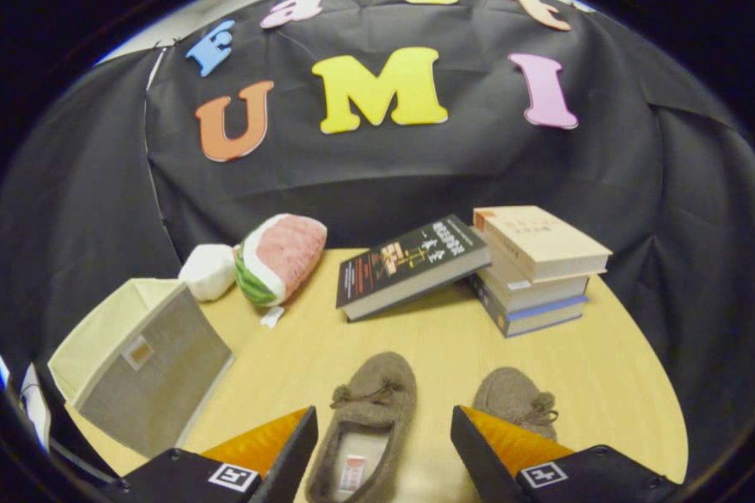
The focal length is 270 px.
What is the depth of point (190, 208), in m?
0.791
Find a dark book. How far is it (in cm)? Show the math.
Location: (411, 264)
Endpoints: (337, 296), (479, 236)
Size in the image = √((479 − 337)² + (296 − 236)²) = 154 px
Actual size ≈ 26.2 cm
Depth = focal length × actual size ÷ size in the image = 270 × 26.2 ÷ 154 = 45.9 cm
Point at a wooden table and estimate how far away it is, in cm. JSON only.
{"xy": [605, 361], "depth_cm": 29.6}
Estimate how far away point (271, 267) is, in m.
0.462
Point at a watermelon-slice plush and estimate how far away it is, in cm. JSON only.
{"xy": [280, 258], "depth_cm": 48.1}
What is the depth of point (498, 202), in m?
0.672
